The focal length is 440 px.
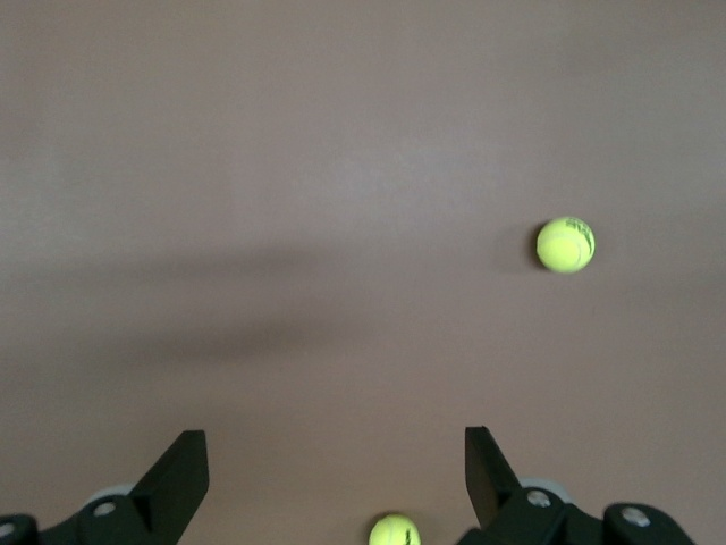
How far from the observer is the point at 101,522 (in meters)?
0.098

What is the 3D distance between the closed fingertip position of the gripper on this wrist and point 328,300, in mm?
409

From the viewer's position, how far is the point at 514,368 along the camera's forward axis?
0.601m

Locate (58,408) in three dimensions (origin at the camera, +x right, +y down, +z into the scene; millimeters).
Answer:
(-396, 173, 561)

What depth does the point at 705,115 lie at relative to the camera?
22.58 inches

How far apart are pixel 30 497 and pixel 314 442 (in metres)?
0.379

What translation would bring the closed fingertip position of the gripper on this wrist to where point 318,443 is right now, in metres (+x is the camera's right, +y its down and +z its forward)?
(-0.053, 0.170, 0.430)

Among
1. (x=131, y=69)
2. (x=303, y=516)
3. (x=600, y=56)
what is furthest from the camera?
(x=303, y=516)

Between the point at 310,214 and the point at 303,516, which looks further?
the point at 303,516

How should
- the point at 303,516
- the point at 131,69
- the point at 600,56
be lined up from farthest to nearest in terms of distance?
the point at 303,516 > the point at 600,56 > the point at 131,69

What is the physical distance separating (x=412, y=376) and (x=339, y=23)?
0.455 meters

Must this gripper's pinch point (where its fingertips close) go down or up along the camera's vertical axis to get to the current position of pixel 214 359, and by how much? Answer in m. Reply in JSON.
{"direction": "down", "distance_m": 0.051}

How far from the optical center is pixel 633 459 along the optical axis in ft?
2.079

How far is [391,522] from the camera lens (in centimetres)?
58.6

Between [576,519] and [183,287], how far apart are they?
0.533 metres

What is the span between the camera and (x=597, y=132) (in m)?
0.567

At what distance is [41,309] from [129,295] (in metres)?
0.110

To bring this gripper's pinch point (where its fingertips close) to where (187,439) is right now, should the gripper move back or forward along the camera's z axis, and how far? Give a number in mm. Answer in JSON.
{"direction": "back", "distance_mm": 29}

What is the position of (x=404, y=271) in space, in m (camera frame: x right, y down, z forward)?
(0.051, -0.003, 0.572)

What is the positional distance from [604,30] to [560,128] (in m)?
0.132

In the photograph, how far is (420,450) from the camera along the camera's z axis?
606mm

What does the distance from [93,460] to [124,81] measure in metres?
0.484

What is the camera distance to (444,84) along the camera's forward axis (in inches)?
21.46

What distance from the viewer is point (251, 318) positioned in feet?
1.855

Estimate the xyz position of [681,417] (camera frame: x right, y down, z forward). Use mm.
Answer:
(458, 207, 630)

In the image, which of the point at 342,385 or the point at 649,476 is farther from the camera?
the point at 649,476
